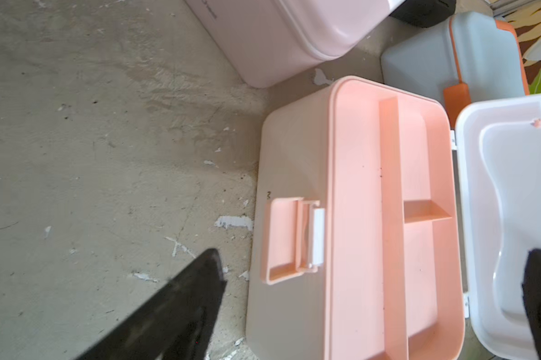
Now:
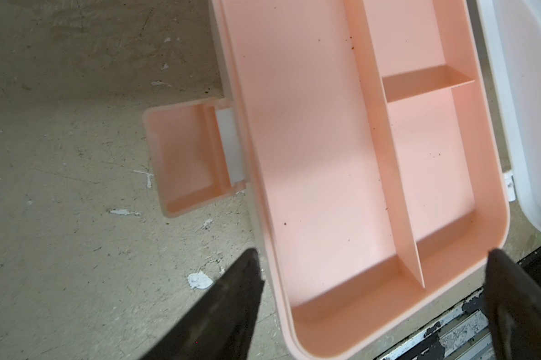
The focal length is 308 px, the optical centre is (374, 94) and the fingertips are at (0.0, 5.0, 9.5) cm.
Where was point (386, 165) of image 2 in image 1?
[392, 272]
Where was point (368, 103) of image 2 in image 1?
[385, 220]
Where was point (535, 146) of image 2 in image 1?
[484, 277]
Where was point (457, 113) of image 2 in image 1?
[433, 240]
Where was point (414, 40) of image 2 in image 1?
[415, 178]
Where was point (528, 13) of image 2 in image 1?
[488, 179]
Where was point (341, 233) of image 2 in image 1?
[353, 323]
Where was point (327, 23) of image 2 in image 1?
[369, 155]
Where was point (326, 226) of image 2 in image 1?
[344, 314]
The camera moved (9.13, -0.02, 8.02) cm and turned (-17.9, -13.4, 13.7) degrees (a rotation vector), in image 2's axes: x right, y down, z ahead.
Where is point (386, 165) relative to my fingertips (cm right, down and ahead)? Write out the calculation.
In image 1: (392, 272)
Lens distortion: small
Without the rotation = (392, 272) rotated by (17.9, 13.4, -13.7) degrees = (489, 150)
Parallax in x = 489 - 386 = 103 px
Pixels from centre = 489 - 374 = 115 px
Depth = (focal length * move right - pixels from centre * move ahead) / parallax = (308 * 9.13 - 115 * 8.02) / 103 = (2812.04 - 922.3) / 103 = 1889.74 / 103 = 18.3 cm
Right of the camera ~ 0.8 cm
Down from the camera ~ 4.0 cm
From the fingertips = (right, down, depth) - fingertips = (0.8, 4.0, 18.3) - (0.0, 5.0, 9.5) = (0.8, -1.0, 8.8) cm
Would the fingertips close on that exact spot? no
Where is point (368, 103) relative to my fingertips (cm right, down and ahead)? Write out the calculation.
In image 1: (385, 220)
Lens distortion: small
Without the rotation = (385, 220) rotated by (17.9, 13.4, -13.7) degrees = (473, 107)
Parallax in x = 473 - 368 = 105 px
Pixels from centre = 473 - 374 = 99 px
Depth = (focal length * move right - pixels from centre * move ahead) / parallax = (308 * 9.13 - 99 * 8.02) / 105 = (2812.04 - 793.98) / 105 = 2018.06 / 105 = 19.2 cm
Right of the camera = (x - centre x) * depth / focal length = (368 - 374) * 19.2 / 308 = -0.4 cm
Down from the camera = (y - centre y) * depth / focal length = (103 - 94) * 19.2 / 308 = 0.6 cm
From the fingertips = (right, down, depth) - fingertips = (-0.4, 0.6, 19.2) - (0.0, 5.0, 9.5) = (-0.4, -4.4, 9.7) cm
Would the fingertips close on that exact spot? no
